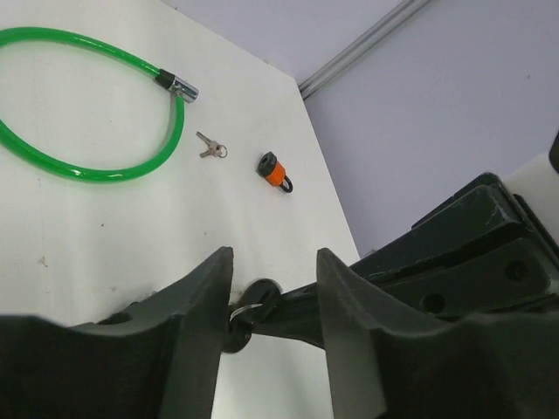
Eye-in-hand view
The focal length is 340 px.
For this image, determine the depth of pixel (542, 170).
Options: 343 mm | 224 mm | 147 mm
147 mm
For this image, determine the depth of pixel (461, 294).
Options: 293 mm | 135 mm | 62 mm | 29 mm
135 mm
For this image, determine the depth of pixel (490, 223).
Options: 266 mm | 516 mm | 70 mm | 137 mm
137 mm
For this image, determine the depth of pixel (527, 219).
Options: 321 mm | 211 mm | 139 mm | 487 mm
139 mm
For this image, determine the depth of pixel (173, 197).
Options: 837 mm | 3719 mm | 1764 mm | 397 mm
397 mm
For this image, determine the depth of pixel (462, 265).
Options: 224 mm | 85 mm | 364 mm | 138 mm
138 mm
How far back from the lens is pixel (486, 106)?
Options: 931 mm | 387 mm | 600 mm
600 mm
